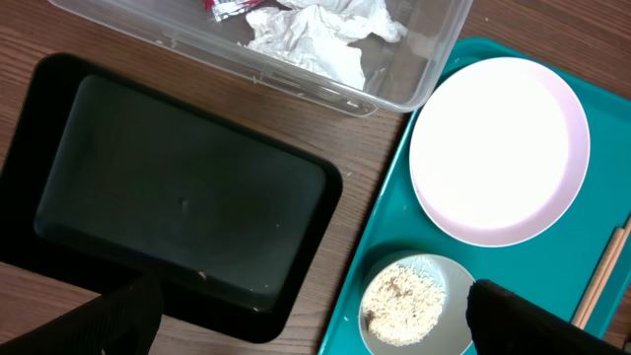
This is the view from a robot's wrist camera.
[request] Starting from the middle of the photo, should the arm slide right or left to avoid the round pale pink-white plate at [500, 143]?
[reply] left
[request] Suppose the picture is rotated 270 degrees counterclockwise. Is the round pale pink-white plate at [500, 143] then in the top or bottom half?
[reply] bottom
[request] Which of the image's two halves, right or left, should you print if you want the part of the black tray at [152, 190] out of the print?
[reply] right
